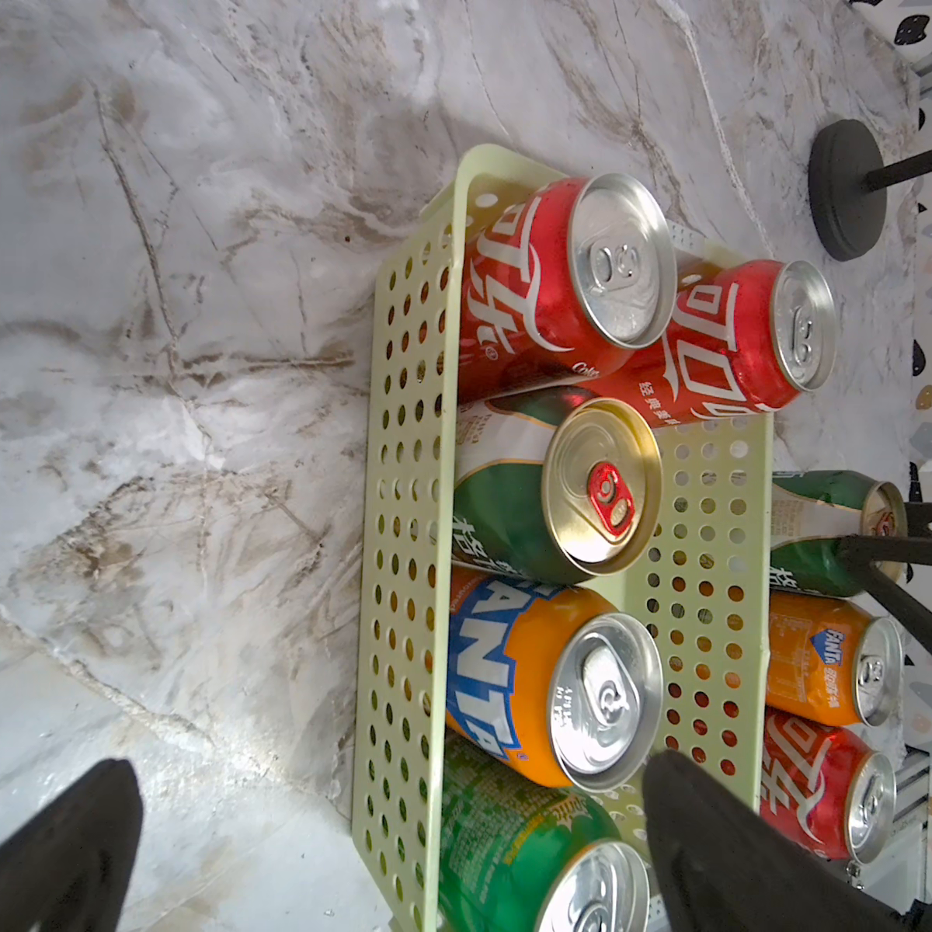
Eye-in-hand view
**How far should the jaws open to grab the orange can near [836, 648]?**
6.7 cm.

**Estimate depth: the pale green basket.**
30.0 cm.

